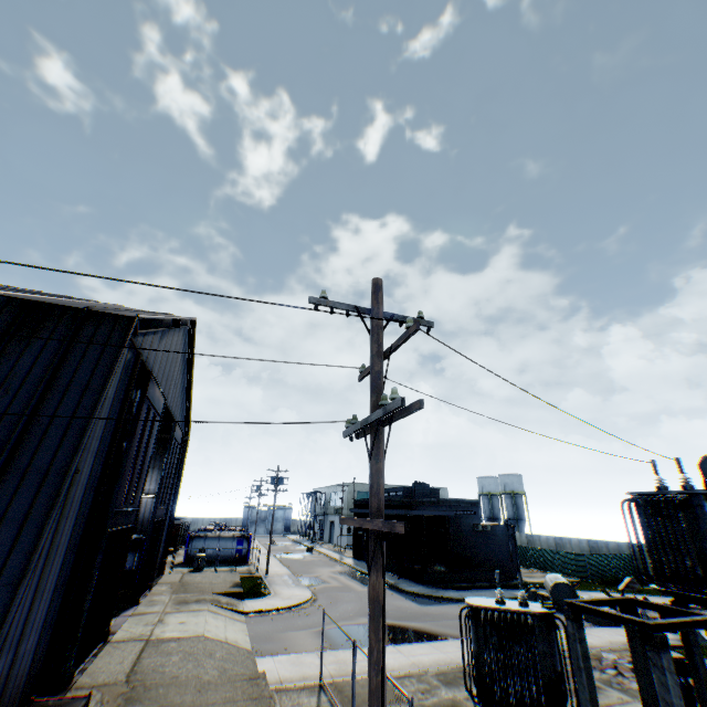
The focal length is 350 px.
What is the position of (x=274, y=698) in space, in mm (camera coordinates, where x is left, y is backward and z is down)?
(2627, -11758, 11482)

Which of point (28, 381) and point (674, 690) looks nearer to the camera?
point (674, 690)

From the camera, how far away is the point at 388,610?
23.4m

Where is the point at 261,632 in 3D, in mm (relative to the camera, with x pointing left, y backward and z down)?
(4840, -18547, 14635)

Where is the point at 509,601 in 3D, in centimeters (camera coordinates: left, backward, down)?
(-561, -1268, 890)

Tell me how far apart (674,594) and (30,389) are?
19650 millimetres

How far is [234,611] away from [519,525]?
182 feet

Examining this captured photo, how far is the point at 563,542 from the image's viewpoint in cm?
4525

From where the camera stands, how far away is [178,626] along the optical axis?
662 inches

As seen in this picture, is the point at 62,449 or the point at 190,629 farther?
the point at 190,629

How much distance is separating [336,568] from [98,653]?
2979 centimetres

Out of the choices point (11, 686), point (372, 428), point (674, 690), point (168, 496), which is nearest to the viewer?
point (372, 428)

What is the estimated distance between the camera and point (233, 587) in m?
25.4

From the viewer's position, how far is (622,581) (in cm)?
3222

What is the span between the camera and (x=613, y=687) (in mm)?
13203

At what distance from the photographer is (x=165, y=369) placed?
1872 cm

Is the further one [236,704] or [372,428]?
[236,704]

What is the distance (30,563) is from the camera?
740 cm

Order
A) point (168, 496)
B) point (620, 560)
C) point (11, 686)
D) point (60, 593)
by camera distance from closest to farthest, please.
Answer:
point (11, 686) → point (60, 593) → point (168, 496) → point (620, 560)

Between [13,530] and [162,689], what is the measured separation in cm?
760

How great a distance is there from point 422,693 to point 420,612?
11.9 meters

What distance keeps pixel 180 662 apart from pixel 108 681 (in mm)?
2319

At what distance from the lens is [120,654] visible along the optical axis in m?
13.6
